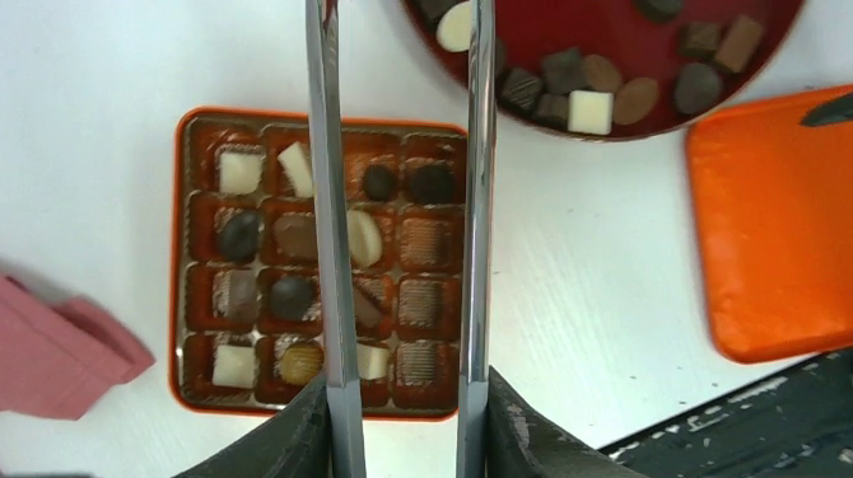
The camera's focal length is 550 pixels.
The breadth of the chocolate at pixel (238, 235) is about 0.025 m.
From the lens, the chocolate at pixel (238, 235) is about 0.347 m away.
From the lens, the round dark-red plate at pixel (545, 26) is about 0.380 m away.
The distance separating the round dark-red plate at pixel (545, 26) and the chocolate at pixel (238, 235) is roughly 0.254 m.
